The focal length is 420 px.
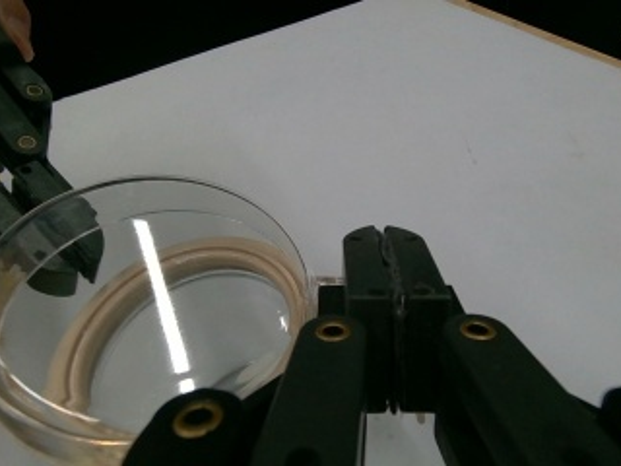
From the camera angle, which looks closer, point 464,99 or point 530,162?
point 530,162

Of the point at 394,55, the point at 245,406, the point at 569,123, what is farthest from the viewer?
the point at 394,55

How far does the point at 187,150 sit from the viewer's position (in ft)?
1.18

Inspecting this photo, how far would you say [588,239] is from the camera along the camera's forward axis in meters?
0.23

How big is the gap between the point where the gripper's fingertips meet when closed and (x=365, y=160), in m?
0.21

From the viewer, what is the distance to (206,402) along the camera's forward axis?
5.9cm

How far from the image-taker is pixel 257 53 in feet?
1.53

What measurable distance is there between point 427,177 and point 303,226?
9.4 cm

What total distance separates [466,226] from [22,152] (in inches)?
8.77

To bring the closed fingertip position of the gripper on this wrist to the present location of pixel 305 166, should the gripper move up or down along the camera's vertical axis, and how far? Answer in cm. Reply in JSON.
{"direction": "up", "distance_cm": 5.7}

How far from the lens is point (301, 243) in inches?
10.62

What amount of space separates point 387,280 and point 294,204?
214mm

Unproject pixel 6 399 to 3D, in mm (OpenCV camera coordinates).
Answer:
(-64, 35, 95)

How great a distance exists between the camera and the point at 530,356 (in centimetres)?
6.0

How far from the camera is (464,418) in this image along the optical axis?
6.4 centimetres

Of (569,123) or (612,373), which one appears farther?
(569,123)

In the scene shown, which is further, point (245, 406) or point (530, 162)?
point (530, 162)

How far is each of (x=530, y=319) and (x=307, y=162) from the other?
0.19 metres

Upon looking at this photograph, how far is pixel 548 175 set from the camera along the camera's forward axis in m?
0.27

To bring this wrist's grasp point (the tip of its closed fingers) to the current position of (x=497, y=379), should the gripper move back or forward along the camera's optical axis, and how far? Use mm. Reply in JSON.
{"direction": "back", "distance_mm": 55}

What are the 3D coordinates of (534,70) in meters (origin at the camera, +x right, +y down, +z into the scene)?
(0.203, -0.147, 0.365)

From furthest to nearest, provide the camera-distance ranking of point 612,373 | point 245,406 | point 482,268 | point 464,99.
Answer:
point 464,99
point 482,268
point 612,373
point 245,406

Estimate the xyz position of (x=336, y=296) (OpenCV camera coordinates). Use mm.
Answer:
(6, 14, 92)

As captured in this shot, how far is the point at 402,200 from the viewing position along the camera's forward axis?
0.28 m

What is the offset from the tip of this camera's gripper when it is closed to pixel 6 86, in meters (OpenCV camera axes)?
(-0.123, -0.058, 0.044)

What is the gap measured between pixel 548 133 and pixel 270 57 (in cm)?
29.0
